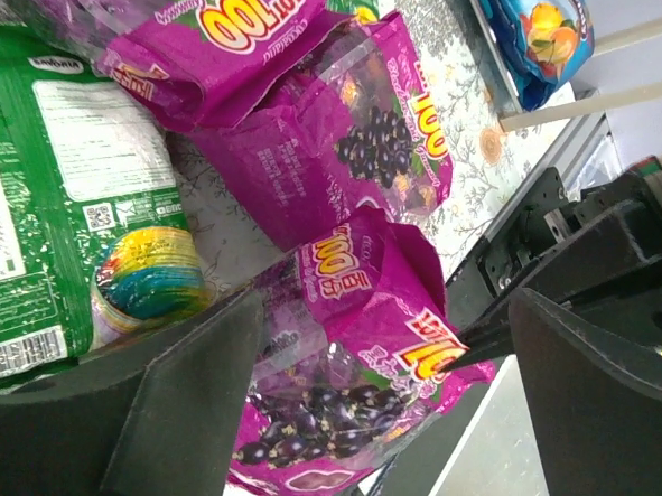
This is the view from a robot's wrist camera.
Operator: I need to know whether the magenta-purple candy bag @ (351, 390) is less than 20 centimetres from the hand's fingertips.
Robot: Yes
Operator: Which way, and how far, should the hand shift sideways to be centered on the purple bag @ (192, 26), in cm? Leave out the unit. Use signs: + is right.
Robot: -9.3
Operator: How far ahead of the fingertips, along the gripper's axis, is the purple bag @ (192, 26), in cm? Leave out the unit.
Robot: 13.7
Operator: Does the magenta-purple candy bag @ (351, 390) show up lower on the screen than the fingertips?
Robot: Yes
